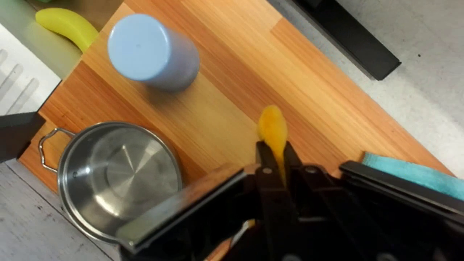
<question>After a horizontal flip of the picture, would the carrot sit further to the left or right than the upturned cup?
[A] left
[B] right</question>
<answer>A</answer>
<question>From the camera's view, which way should the upturned cup be slid if it is meant to get closer to the carrot sideways: right or left?
[A] right
[B] left</question>
<answer>A</answer>
<question>When handing tools across in bottom-to-top image order, which of the upturned cup or the carrot passes over first?
[A] the carrot
[B] the upturned cup</question>
<answer>A</answer>
<question>With x increasing rightward, is the step dx from the pot at pixel <120, 177> to the image centre positive?
[A] no
[B] yes</question>
<answer>B</answer>
